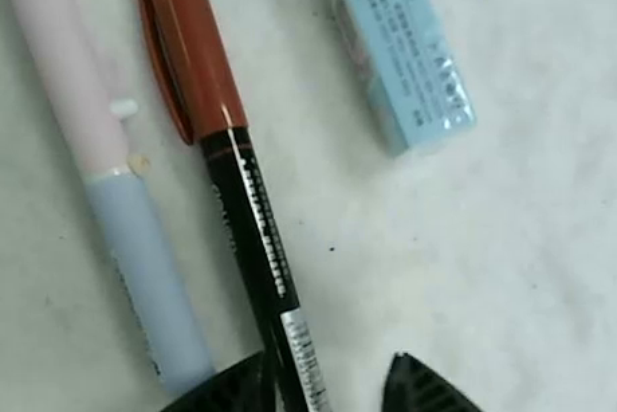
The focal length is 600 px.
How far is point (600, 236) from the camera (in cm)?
15.6
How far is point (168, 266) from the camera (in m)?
0.141
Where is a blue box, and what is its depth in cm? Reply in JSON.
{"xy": [396, 48], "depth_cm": 13.6}
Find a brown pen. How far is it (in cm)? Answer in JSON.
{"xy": [270, 285], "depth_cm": 14.0}
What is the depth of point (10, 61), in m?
0.140
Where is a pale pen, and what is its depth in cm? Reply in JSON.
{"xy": [122, 230], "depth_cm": 13.7}
